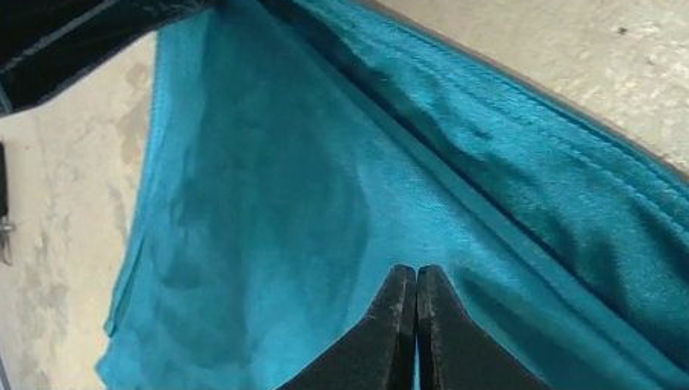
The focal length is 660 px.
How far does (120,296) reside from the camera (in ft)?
1.117

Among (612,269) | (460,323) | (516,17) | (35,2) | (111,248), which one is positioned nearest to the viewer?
(460,323)

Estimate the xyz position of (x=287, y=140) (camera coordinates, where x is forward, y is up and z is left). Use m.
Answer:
(0.223, 0.018, 0.018)

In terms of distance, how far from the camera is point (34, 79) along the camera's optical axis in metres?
0.220

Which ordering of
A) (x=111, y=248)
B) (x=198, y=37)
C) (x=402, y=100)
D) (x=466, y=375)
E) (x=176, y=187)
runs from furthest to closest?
(x=111, y=248) → (x=176, y=187) → (x=198, y=37) → (x=402, y=100) → (x=466, y=375)

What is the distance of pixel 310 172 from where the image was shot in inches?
8.40

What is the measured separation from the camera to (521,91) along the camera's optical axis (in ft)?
0.483

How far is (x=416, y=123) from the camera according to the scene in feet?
0.574

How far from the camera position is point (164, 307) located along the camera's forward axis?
0.302 meters

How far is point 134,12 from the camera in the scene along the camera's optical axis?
0.731ft

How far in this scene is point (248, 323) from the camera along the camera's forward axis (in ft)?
0.815

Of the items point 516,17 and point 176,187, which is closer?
point 516,17

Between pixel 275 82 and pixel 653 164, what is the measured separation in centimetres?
13.7

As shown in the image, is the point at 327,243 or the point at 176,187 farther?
the point at 176,187

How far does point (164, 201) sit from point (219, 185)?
48 mm

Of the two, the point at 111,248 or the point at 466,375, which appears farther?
the point at 111,248

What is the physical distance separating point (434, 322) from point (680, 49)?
7.1 cm

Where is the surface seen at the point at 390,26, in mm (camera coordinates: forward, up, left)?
(181, 46, -13)

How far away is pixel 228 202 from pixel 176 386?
9.5cm

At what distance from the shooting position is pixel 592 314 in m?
0.132

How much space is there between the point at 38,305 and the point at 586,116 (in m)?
0.443

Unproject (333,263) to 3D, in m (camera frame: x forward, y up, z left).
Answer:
(0.206, -0.021, 0.003)

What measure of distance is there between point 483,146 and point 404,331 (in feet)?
0.226
